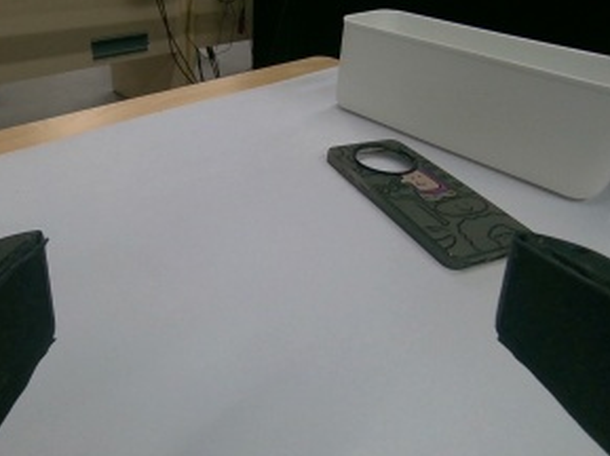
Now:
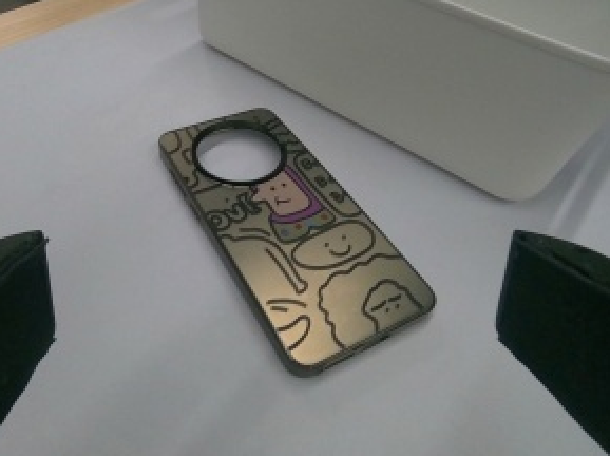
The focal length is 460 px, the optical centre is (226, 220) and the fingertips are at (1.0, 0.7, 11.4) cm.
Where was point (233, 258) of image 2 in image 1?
[397, 207]
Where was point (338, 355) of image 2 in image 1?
[478, 255]
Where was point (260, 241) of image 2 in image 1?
[412, 201]
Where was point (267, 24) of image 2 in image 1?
[395, 88]
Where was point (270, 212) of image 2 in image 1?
[414, 188]
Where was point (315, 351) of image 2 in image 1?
[462, 251]
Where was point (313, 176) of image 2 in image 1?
[437, 173]
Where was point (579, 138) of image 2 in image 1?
out of view
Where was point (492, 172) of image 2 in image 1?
[563, 177]
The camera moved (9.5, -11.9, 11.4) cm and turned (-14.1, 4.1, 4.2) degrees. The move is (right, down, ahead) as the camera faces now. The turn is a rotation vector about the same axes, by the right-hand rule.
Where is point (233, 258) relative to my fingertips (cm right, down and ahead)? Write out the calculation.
Match in image 1: (397, 207)
Lens distortion: small
Corrected for the turn = (397, 207) rotated by (14.1, -4.1, -4.2) degrees = (361, 81)
Parallax in y = 81 - 258 = -177 px
Pixels from centre = 81 - 220 = -139 px
Depth = (focal length · move down - pixels from centre · move ahead) / parallax = (460 · (-11.9) - (-139) · 11.4) / (-177) = (-5474 - (-1584.6)) / (-177) = -3889.4 / (-177) = 22.0 cm
Right of the camera = (x - centre x) · depth / focal length = (233 - 226) · 22.0 / 460 = 0.3 cm
Down from the camera = (y - centre y) · depth / focal length = (258 - 220) · 22.0 / 460 = 1.8 cm
Offset = (right, down, depth) - fingertips = (0.3, 1.8, 22.0) - (1.0, 0.7, 11.4) = (-0.7, 1.1, 10.6) cm
Is that point where the fingertips would close? no
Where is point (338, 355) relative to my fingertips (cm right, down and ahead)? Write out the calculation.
Match in image 1: (478, 255)
Lens distortion: small
Corrected for the turn = (478, 255) rotated by (14.1, -4.1, -4.2) degrees = (438, 125)
Parallax in y = 125 - 355 = -230 px
Pixels from centre = 125 - 220 = -95 px
Depth = (focal length · move down - pixels from centre · move ahead) / parallax = (460 · (-11.9) - (-95) · 11.4) / (-230) = (-5474 - (-1083)) / (-230) = -4391 / (-230) = 19.1 cm
Right of the camera = (x - centre x) · depth / focal length = (338 - 226) · 19.1 / 460 = 4.7 cm
Down from the camera = (y - centre y) · depth / focal length = (355 - 220) · 19.1 / 460 = 5.6 cm
Offset = (right, down, depth) - fingertips = (4.7, 5.6, 19.1) - (1.0, 0.7, 11.4) = (3.7, 4.9, 7.7) cm
Is that point where the fingertips would close? no
